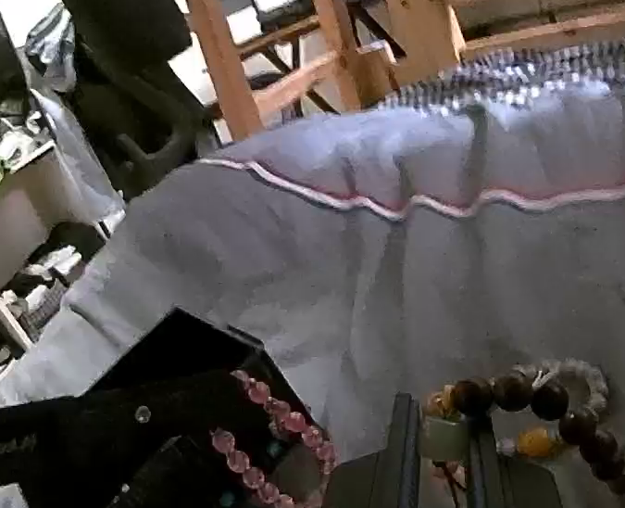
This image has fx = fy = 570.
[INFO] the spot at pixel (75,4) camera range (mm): 609
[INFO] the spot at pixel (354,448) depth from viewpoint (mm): 301
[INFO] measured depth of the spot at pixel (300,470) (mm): 317
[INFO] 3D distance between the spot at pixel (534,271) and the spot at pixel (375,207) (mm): 198
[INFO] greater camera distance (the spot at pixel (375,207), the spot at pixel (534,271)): spot at pixel (375,207)
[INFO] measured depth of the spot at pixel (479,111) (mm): 574
